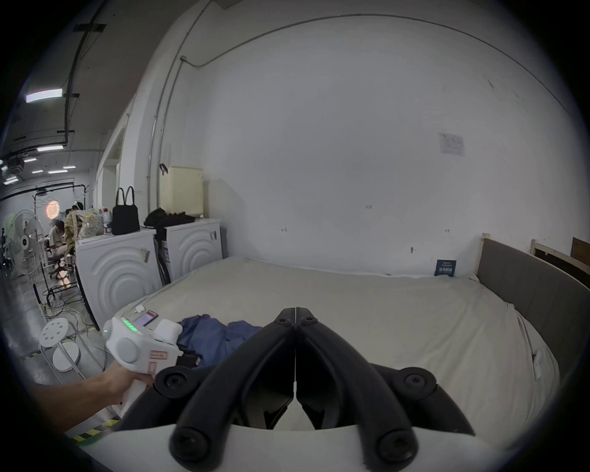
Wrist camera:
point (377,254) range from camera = 1161 millimeters
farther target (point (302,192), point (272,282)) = point (302,192)
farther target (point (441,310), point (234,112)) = point (234,112)
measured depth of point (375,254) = 1166 millimeters
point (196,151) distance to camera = 1688 millimeters
